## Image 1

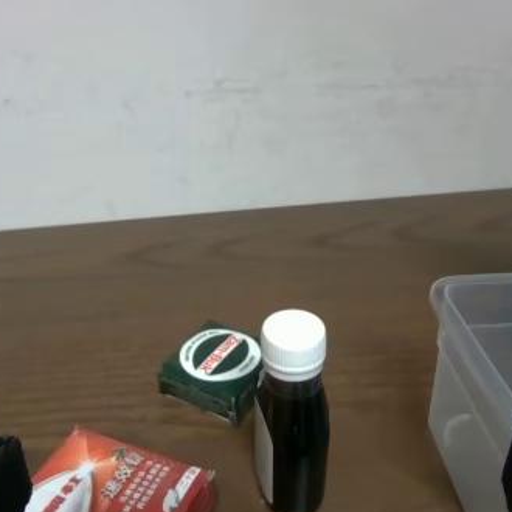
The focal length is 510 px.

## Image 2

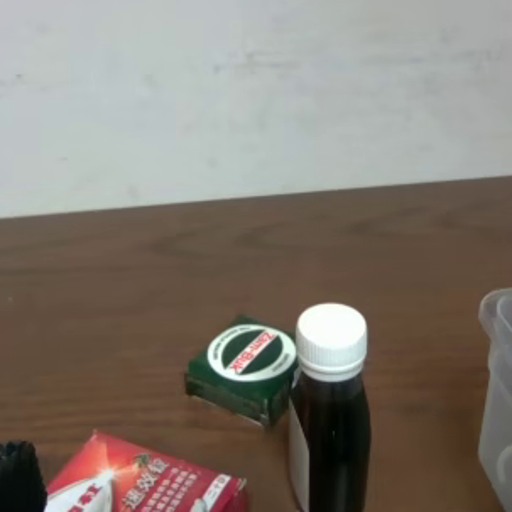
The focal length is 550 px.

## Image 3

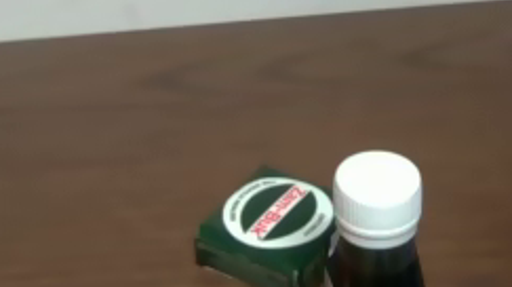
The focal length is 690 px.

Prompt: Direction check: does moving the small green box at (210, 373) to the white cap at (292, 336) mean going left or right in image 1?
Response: Right

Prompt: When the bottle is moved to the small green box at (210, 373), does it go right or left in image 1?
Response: Left

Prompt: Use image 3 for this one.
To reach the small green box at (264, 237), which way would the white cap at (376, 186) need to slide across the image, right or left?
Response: Left

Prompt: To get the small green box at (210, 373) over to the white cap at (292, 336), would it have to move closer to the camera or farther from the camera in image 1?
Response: Closer

